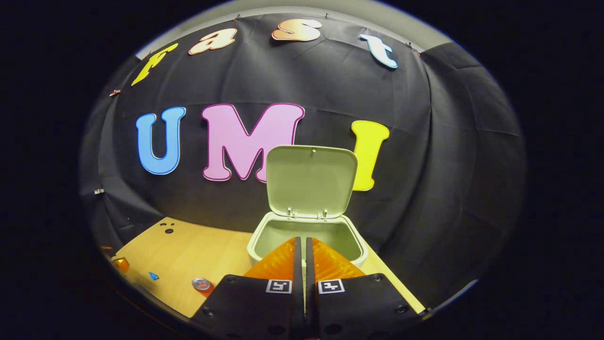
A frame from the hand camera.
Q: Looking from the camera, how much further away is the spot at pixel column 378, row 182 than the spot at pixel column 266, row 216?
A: roughly 242 millimetres
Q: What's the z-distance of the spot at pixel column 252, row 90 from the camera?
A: roughly 399 millimetres
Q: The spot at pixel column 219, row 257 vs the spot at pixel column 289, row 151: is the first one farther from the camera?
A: yes
